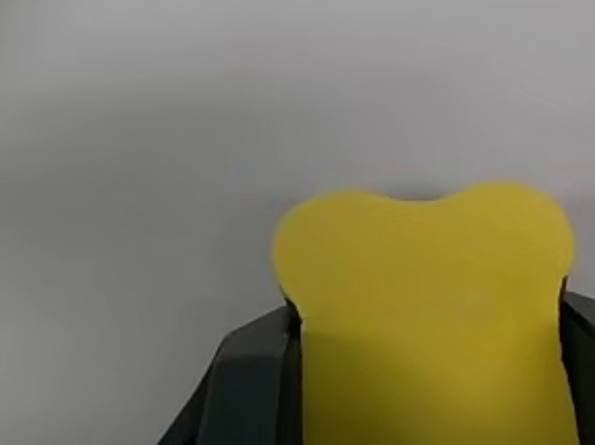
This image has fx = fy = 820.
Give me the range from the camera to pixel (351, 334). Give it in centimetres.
8.9 cm
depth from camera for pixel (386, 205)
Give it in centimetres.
9.8 cm
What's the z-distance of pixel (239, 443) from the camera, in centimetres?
6.8 cm
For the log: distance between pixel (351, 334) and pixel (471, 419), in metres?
0.016 m
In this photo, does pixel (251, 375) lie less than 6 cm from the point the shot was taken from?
No
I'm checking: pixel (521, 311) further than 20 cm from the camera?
No
